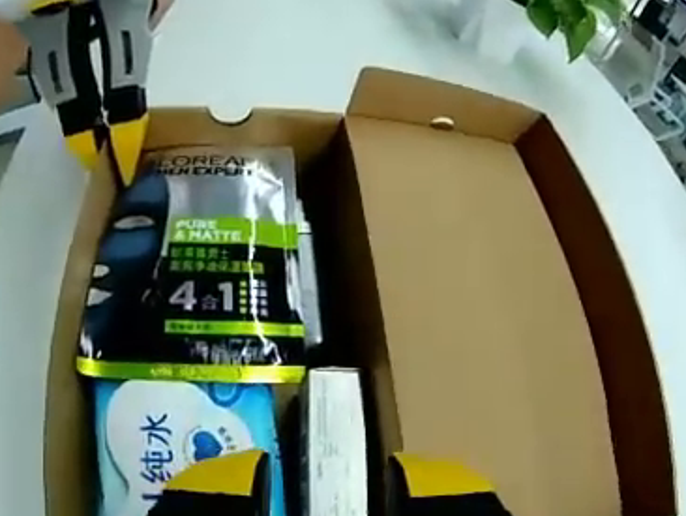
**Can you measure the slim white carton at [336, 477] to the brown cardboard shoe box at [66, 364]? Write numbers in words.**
fourteen centimetres

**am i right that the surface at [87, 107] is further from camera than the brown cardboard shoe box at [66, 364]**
yep

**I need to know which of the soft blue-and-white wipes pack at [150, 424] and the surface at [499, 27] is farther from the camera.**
the surface at [499, 27]

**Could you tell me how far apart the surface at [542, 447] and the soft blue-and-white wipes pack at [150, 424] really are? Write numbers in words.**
twenty centimetres

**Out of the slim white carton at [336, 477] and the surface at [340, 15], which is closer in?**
the slim white carton at [336, 477]

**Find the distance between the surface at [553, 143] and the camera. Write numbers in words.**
twenty-six centimetres

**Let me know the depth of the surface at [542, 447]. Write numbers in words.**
seventeen centimetres

